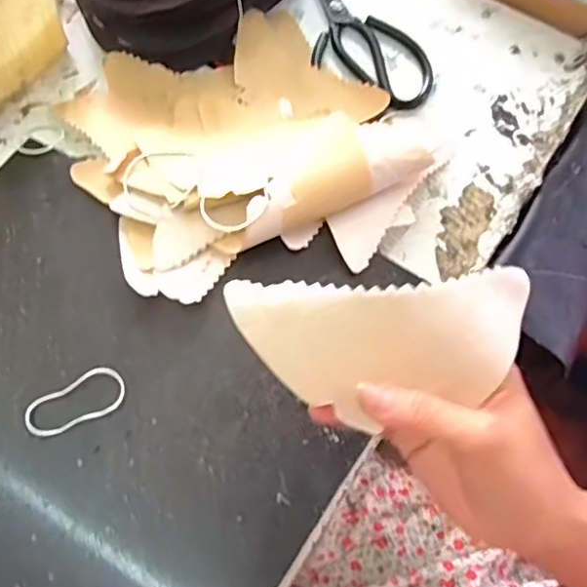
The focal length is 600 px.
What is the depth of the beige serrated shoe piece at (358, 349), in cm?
28.8
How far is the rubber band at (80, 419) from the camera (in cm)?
40.1
